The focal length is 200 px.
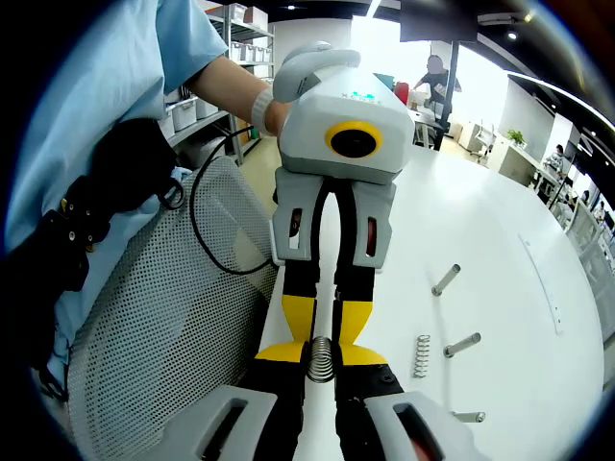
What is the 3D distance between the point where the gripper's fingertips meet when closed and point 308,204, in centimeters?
8.8

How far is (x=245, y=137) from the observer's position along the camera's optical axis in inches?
87.64

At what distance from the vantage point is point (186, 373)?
0.472 ft

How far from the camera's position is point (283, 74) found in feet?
0.264

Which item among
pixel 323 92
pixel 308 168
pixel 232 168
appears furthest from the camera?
pixel 232 168

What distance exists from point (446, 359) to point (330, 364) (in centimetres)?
19.1

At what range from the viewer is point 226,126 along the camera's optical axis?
182.7cm

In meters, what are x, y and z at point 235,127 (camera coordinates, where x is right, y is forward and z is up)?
(-0.865, 1.836, 1.268)

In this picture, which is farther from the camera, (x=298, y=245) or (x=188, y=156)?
(x=188, y=156)

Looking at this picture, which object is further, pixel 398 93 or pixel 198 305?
pixel 398 93

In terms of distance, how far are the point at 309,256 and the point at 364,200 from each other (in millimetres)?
53

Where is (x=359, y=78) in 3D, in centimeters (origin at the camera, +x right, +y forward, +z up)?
(2.3, 7.8, 8.6)

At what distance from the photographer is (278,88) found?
0.294ft

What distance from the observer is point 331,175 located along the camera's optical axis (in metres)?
0.129

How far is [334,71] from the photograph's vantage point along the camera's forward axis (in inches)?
3.11

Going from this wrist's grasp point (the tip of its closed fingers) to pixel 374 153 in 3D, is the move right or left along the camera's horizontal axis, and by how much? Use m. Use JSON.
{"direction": "right", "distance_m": 0.026}

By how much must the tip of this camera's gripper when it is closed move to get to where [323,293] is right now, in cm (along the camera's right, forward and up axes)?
(0.6, 12.2, 0.0)

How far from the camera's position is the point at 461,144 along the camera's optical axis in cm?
310.4

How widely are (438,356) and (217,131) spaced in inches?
94.55

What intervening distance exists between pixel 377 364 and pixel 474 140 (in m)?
4.611

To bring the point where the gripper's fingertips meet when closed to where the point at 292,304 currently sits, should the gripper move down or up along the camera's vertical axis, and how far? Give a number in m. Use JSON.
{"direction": "up", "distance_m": 0.024}

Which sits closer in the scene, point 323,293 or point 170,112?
point 323,293

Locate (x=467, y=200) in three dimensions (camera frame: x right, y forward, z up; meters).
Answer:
(0.397, 0.417, 0.114)

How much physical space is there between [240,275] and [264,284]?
46 mm

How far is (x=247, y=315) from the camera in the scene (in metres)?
0.239

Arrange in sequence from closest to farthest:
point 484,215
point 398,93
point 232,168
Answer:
1. point 232,168
2. point 484,215
3. point 398,93

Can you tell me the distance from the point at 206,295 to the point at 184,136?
1.451 m
